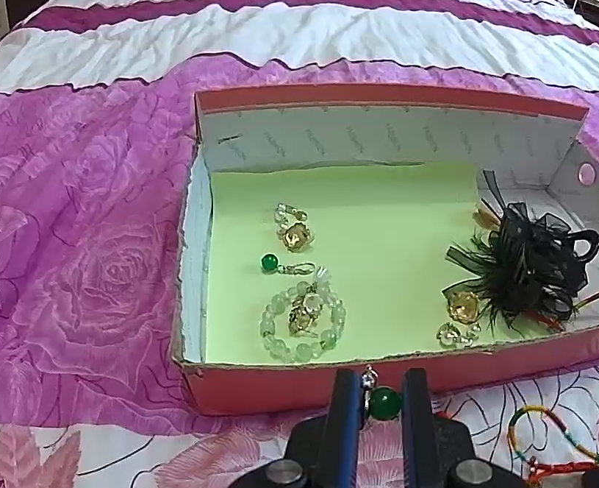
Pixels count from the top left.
1. Would you say the point at 581,481 or the green bead earring at 385,399 is farther from the camera? It may not be in the frame, in which case answer "not visible".
the point at 581,481
2. Figure out the depth difference between the point at 86,291 and the closer black feather hair clip at 533,261
A rough figure will do. Spell it out. It may not be in the frame, in which case answer "not visible".
three centimetres
3. Kindly provide the distance between the point at 367,224 and the point at 392,6. A rough figure will do. Spell it out.
sixty-two centimetres
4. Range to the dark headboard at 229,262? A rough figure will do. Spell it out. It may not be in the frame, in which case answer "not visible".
not visible
5. Please report the distance between the lens and the pink box at 311,388. A rough figure will do. Spell it out. It may not be in the frame, in which case answer "not visible".
eighteen centimetres
6. What's the distance to the pink rose bedspread at 17,244 from the camera position? A rough figure will do. Spell it out. It may not be in the frame, in which case answer "not visible".
twenty-six centimetres
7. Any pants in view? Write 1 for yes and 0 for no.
0
